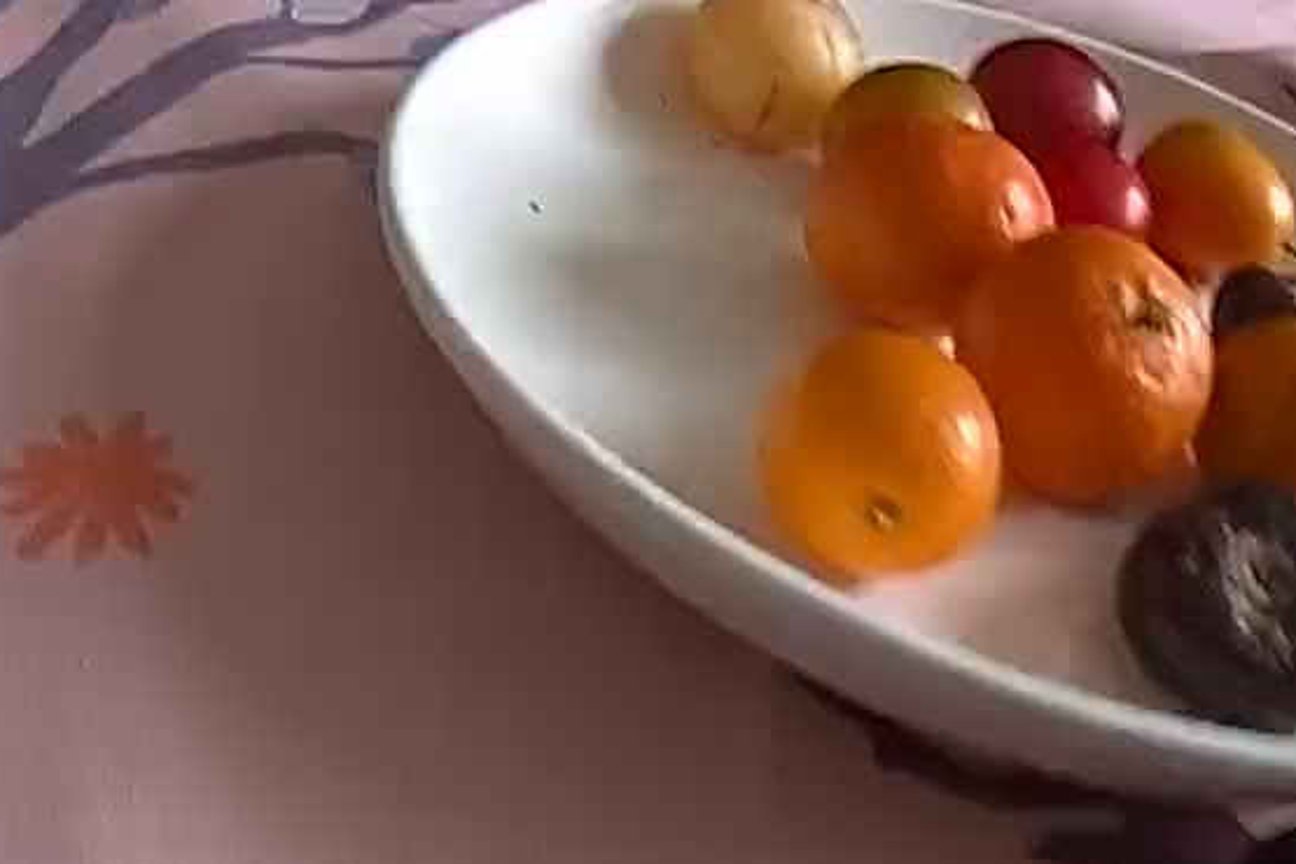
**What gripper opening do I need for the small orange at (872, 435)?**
0.03 m

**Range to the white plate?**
0.27 m

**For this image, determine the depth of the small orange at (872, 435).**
0.20 m

